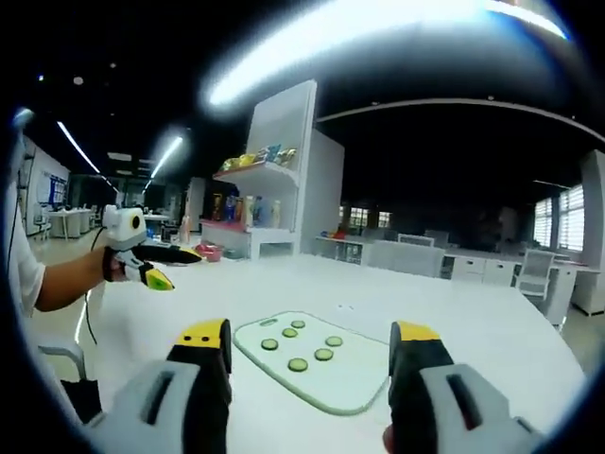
In terms of distance from the camera, by what margin does the spot at pixel (250, 100) exceed the spot at pixel (276, 123)? [m] No need to be exact. -> 1.2 m.
Where along the depth axis is the spot at pixel (267, 153), counting from the camera? [m] No need to be exact. -> 1.1 m.
How far away from the viewer does the spot at pixel (271, 238) sit? [m] No need to be exact. -> 1.1 m.
is the spot at pixel (225, 114) behind the spot at pixel (181, 343) depth-wise
True or false? -> True.
Estimate depth: the spot at pixel (463, 235). [m] No need to be exact. -> 2.8 m.
